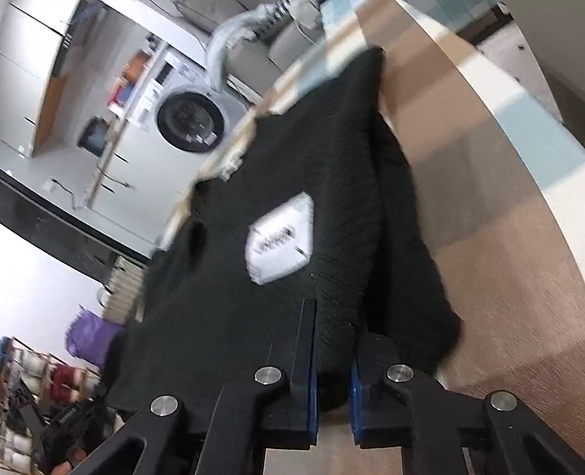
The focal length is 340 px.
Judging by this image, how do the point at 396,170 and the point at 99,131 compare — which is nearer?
the point at 396,170

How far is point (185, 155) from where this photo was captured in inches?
94.36

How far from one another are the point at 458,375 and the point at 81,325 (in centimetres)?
196.9

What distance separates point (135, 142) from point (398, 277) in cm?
262.9

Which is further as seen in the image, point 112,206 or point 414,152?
point 112,206

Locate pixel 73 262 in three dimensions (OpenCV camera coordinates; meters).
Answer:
(-2.311, 0.275, 2.972)

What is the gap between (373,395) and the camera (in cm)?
7.5

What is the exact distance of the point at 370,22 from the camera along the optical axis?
15.47 inches

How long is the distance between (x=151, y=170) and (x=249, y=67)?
4.368 feet

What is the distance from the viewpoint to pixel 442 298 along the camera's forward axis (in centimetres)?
14.1

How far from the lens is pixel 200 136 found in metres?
2.229

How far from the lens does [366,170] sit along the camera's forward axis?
189 millimetres

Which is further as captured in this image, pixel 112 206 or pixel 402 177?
pixel 112 206

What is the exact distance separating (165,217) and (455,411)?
124.70 inches

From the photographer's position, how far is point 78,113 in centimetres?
269.1

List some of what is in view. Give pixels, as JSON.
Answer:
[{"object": "white label", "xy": [281, 242]}]

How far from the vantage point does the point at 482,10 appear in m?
0.788

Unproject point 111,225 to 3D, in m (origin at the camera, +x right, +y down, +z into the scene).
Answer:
(-1.867, -0.114, 3.082)
